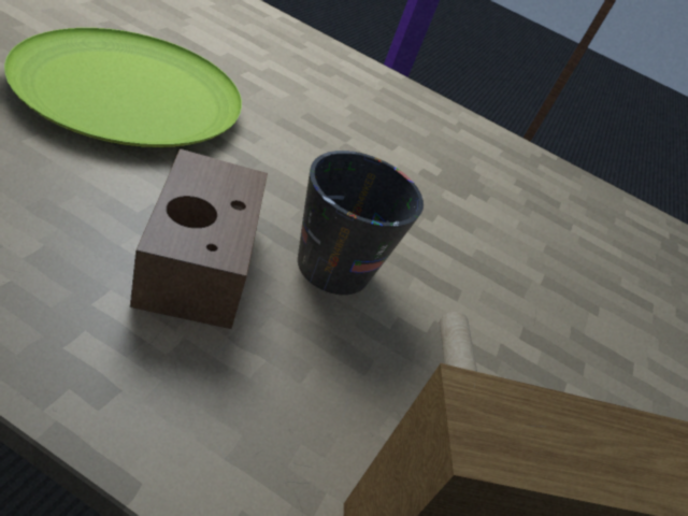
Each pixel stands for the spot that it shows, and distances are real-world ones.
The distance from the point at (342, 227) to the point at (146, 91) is 338 mm.
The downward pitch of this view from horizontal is 39°.
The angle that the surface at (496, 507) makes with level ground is 90°.
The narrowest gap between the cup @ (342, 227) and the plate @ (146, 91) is 152 mm.
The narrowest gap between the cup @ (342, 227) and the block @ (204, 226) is 35 mm.
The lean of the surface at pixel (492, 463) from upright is 90°.
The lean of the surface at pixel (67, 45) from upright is 69°.
